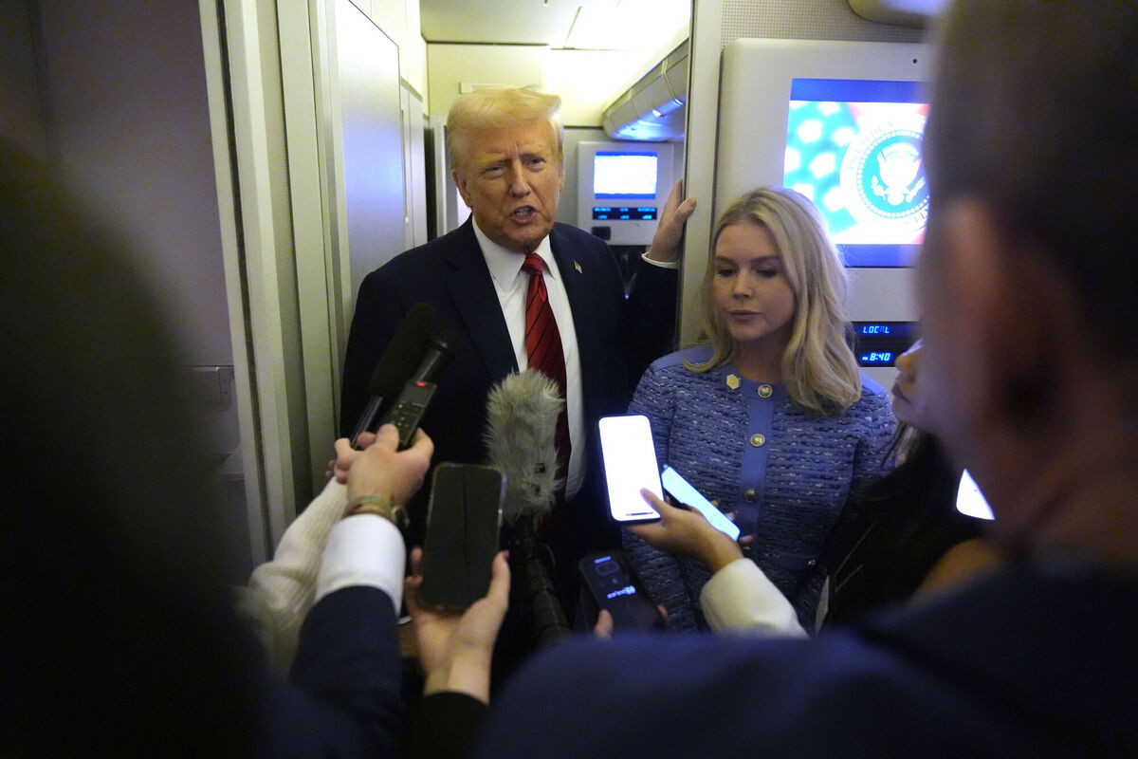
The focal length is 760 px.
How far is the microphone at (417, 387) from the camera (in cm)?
98.0
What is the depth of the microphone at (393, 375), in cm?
103.0
